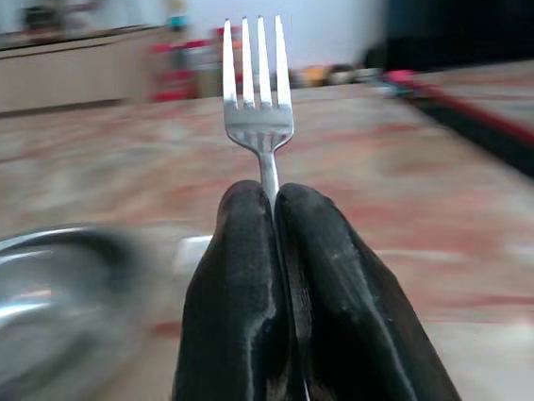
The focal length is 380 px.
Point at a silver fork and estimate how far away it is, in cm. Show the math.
Position in the image: (260, 126)
Edge pixels: (225, 117), (292, 112)
Span in the image = √((292 − 225)² + (117 − 112)²) = 67 px
True span ≈ 2.3 cm
Distance from the camera = focal length × true span ÷ span in the image = 380 × 2.3 ÷ 67 = 13.0 cm
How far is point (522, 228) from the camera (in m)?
0.309
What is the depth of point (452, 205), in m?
0.353
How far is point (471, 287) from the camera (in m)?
0.253
